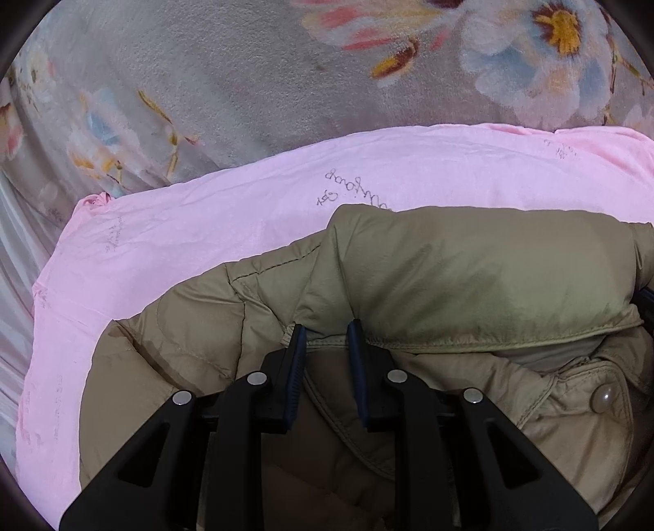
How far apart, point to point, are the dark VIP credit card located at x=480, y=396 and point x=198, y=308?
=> I can't see the dark VIP credit card here.
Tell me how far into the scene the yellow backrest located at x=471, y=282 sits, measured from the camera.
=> This photo doesn't show any yellow backrest.
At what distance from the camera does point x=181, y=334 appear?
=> 11.7 cm from the camera.
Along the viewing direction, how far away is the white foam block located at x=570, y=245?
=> I don't see a white foam block.
